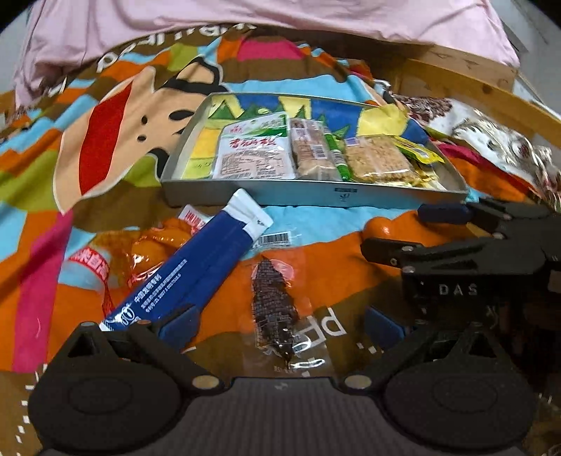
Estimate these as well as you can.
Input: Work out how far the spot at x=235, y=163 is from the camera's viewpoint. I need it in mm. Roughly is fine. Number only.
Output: 294
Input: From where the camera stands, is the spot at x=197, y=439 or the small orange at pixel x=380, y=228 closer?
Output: spot at x=197, y=439
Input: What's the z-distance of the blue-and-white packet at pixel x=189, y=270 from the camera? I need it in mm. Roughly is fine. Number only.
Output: 163
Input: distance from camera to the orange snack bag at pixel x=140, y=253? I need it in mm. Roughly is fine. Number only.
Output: 165
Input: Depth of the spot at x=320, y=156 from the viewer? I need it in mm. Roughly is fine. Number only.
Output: 272
